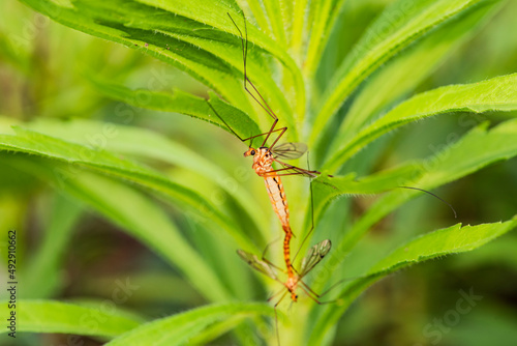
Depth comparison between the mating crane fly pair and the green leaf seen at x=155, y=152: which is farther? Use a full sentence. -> For the mating crane fly pair versus the green leaf seen at x=155, y=152, the deeper object is the green leaf.
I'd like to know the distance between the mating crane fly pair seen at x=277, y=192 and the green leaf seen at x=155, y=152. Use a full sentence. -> The direct distance between the mating crane fly pair seen at x=277, y=192 and the green leaf seen at x=155, y=152 works out to 3.7 centimetres.
